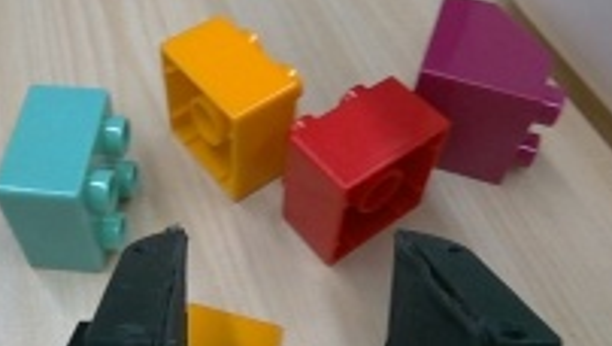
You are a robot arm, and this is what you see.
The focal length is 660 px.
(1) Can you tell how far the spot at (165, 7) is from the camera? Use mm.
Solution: 218 mm
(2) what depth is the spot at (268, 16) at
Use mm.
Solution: 218 mm
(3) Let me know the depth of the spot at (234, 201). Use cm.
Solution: 17.1 cm
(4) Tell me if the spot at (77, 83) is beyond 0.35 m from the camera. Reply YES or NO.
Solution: NO
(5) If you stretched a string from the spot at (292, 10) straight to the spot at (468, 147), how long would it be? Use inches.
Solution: 3.1 in
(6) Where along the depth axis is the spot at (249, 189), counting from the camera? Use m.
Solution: 0.171 m
